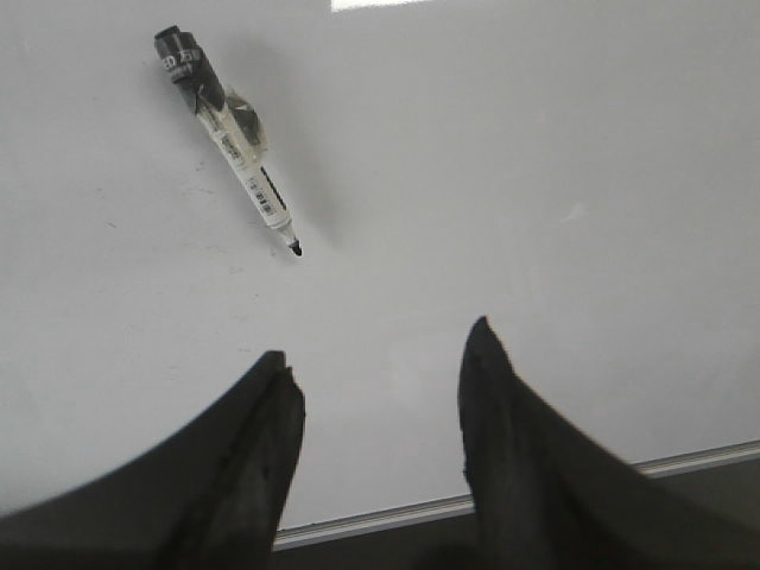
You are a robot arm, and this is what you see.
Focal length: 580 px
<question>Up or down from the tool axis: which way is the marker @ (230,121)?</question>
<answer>Up.</answer>
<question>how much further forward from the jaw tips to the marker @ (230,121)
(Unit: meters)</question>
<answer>Around 0.211 meters.</answer>
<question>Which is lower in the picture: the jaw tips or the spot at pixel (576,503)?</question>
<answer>The spot at pixel (576,503).</answer>
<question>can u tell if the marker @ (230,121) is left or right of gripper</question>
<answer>Left.</answer>
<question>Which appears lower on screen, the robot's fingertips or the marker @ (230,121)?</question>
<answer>The robot's fingertips.</answer>
